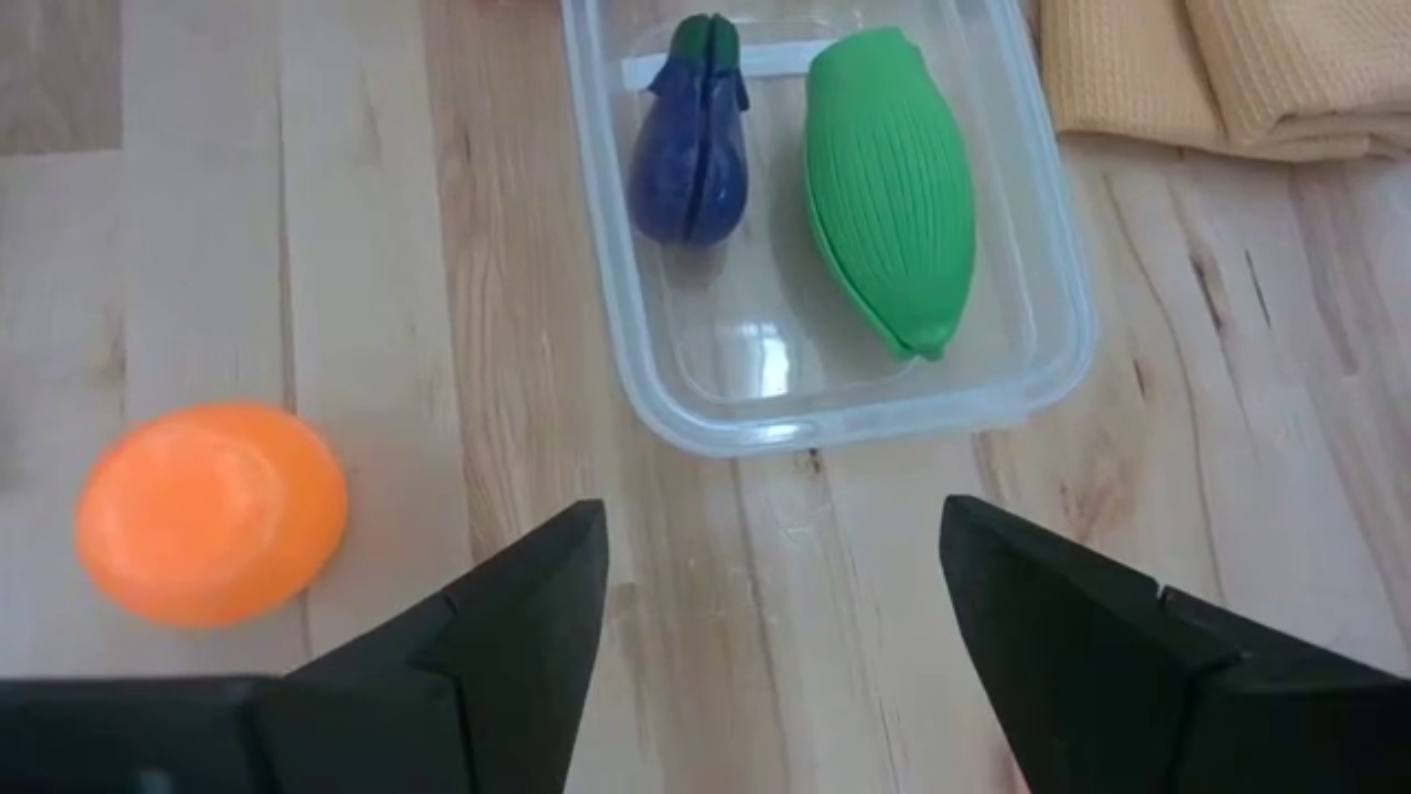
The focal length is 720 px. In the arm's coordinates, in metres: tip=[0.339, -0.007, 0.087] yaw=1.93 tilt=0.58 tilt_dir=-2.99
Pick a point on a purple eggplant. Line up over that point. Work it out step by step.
Purple eggplant: pixel (688, 179)
Going straight down, the gripper lands at: (698, 539)
Error right in the picture ≈ -0.008 m
Error up in the picture ≈ 0.094 m
Picture right, in the arm's axes = (cos(yaw), sin(yaw)) = (cos(1.93), sin(1.93)) = (-0.352, 0.936)
Picture up, in the arm's axes = (-sin(yaw), cos(yaw)) = (-0.936, -0.352)
Move = error right × picture right + error up × picture up = -0.008 × (-0.352, 0.936) + 0.094 × (-0.936, -0.352) = (-0.085, -0.041) m
New position = tip + move = (0.339, -0.007) + (-0.085, -0.041) = (0.254, -0.048) m
Distance to move = √((-0.085)² + (-0.041)²) = 0.094 m
Lined up before the move (within 0.02 m)? 0.094 ≥ 0.02, so no
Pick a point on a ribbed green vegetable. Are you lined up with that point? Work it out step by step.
Ribbed green vegetable: pixel (889, 188)
Going straight down, the gripper lands at: (698, 539)
Error right in the picture ≈ 0.045 m
Error up in the picture ≈ 0.091 m
Picture right, in the arm's axes = (cos(yaw), sin(yaw)) = (cos(1.93), sin(1.93)) = (-0.352, 0.936)
Picture up, in the arm's axes = (-sin(yaw), cos(yaw)) = (-0.936, -0.352)
Move = error right × picture right + error up × picture up = 0.045 × (-0.352, 0.936) + 0.091 × (-0.936, -0.352) = (-0.101, 0.010) m
New position = tip + move = (0.339, -0.007) + (-0.101, 0.010) = (0.238, 0.003) m
Distance to move = √((-0.101)² + 0.010²) = 0.101 m
Lined up (within 0.02 m)? 0.101 ≥ 0.02, so no
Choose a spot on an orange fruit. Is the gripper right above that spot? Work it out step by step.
Orange fruit: pixel (212, 503)
Going straight down, the gripper lands at: (698, 539)
Error right in the picture ≈ -0.111 m
Error up in the picture ≈ 0.005 m
Picture right, in the arm's axes = (cos(yaw), sin(yaw)) = (cos(1.93), sin(1.93)) = (-0.352, 0.936)
Picture up, in the arm's axes = (-sin(yaw), cos(yaw)) = (-0.936, -0.352)
Move = error right × picture right + error up × picture up = -0.111 × (-0.352, 0.936) + 0.005 × (-0.936, -0.352) = (0.034, -0.106) m
New position = tip + move = (0.339, -0.007) + (0.034, -0.106) = (0.373, -0.113) m
Distance to move = √(0.034² + (-0.106)²) = 0.111 m
Lined up (within 0.02 m)? 0.111 ≥ 0.02, so no
